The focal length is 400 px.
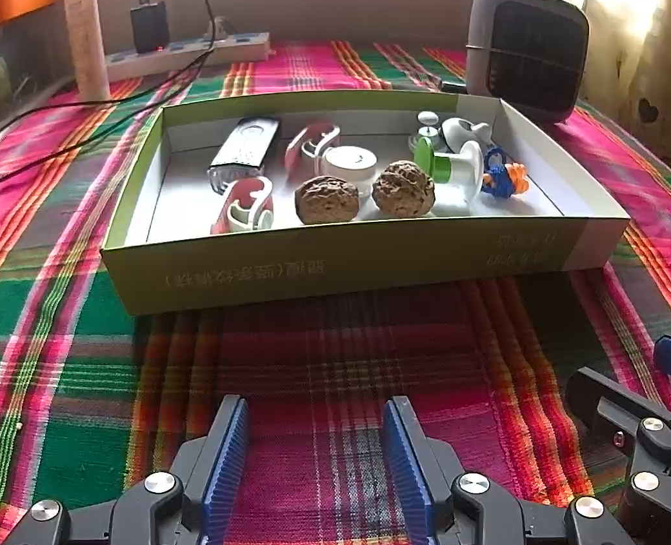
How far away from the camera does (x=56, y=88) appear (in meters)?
0.430

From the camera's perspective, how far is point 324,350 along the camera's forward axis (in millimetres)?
142

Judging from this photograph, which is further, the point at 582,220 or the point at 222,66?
the point at 222,66

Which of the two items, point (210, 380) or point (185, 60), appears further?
point (185, 60)

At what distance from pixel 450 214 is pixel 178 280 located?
0.140 m

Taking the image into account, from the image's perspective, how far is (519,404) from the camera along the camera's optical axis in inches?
5.05

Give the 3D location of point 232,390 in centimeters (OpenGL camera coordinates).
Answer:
(-3.5, -4.0, -12.8)

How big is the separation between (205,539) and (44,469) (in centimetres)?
8.5

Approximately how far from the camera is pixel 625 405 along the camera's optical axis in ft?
0.326

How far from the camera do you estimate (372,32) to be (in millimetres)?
556

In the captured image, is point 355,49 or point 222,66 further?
point 355,49

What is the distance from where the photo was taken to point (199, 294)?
0.143 m

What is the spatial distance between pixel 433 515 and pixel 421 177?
147 mm

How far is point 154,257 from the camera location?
127 millimetres

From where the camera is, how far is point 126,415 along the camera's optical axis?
0.384 ft

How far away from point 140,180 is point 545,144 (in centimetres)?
23.5

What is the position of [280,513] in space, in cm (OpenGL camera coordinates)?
(-1.5, -6.9, -9.9)
